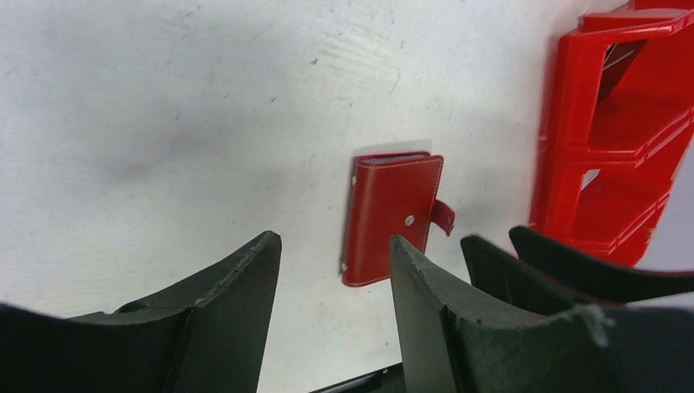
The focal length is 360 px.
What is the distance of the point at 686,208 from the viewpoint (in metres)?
0.57

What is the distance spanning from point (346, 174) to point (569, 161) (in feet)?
0.81

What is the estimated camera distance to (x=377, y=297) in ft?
1.10

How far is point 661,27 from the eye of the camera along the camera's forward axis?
274mm

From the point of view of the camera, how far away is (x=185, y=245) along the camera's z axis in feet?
0.69

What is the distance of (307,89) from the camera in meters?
0.21

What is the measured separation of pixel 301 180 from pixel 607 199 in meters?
0.42

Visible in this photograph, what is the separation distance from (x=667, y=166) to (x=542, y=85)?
0.23 m

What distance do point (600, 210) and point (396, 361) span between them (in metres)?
0.32

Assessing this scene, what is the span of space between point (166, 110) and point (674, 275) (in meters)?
0.33

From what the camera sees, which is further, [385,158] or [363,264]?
[363,264]

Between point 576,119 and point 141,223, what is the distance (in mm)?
369

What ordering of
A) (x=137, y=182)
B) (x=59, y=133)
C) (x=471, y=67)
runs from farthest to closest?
(x=471, y=67), (x=137, y=182), (x=59, y=133)

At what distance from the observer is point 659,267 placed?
0.59 metres

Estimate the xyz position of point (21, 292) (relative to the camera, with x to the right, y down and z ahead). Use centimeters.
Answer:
(-16.2, 4.8, 17.4)

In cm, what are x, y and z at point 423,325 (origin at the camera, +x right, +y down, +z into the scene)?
(1.8, 3.0, 8.2)

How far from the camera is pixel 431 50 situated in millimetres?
255

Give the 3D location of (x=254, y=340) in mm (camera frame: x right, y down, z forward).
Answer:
(-29, 45, 110)

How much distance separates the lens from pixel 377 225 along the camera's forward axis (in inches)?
10.59

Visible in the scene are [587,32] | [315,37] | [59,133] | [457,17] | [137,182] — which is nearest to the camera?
[59,133]

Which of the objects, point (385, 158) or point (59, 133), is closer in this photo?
point (59, 133)

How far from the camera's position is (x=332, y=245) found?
0.914 ft

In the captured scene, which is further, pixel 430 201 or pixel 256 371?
pixel 430 201
